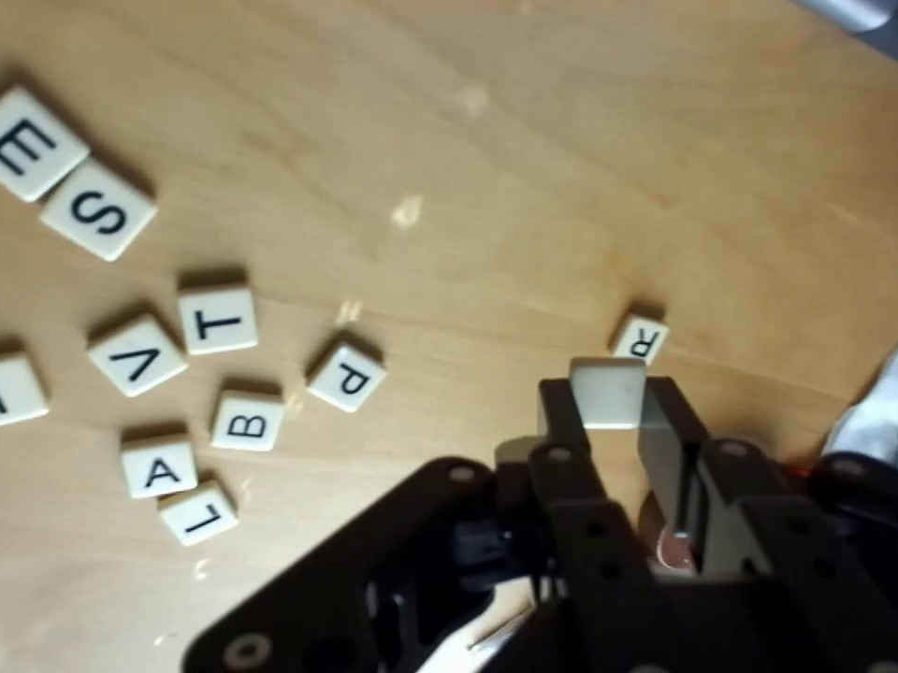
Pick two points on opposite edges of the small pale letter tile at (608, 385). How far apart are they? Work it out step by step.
Actual size ≈ 1.8 cm
Edge pixels: (608, 357), (608, 429)
Size in the image = 429 - 357 = 72 px
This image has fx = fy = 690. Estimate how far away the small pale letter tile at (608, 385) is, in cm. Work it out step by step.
Depth = focal length × actual size / size in the image = 690 × 1.8 / 72 = 17.2 cm
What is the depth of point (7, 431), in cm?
18.4
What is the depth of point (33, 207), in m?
0.160
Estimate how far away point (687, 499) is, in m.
0.136
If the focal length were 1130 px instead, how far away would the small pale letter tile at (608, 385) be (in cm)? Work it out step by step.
Depth = focal length × actual size / size in the image = 1130 × 1.8 / 72 = 28.2 cm
